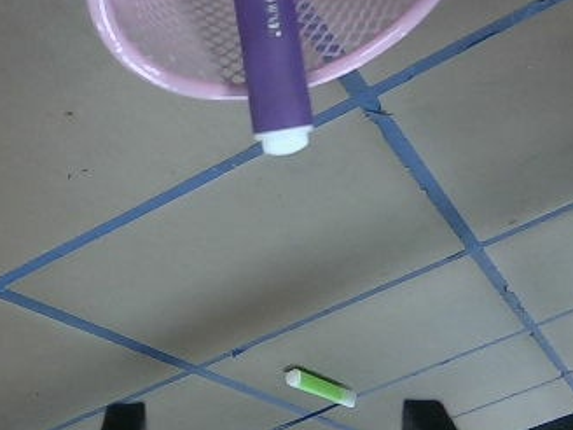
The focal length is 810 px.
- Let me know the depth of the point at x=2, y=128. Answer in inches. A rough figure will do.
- It's about 14 in away.
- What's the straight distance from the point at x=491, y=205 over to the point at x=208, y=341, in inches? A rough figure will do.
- Roughly 9 in in a straight line.
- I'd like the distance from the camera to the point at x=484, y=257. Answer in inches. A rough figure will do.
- Around 25 in.
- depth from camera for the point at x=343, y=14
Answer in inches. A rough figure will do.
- 8 in or so.
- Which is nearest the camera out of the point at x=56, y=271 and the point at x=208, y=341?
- Closer: the point at x=56, y=271
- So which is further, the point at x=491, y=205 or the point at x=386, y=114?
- The point at x=491, y=205 sits farther back.
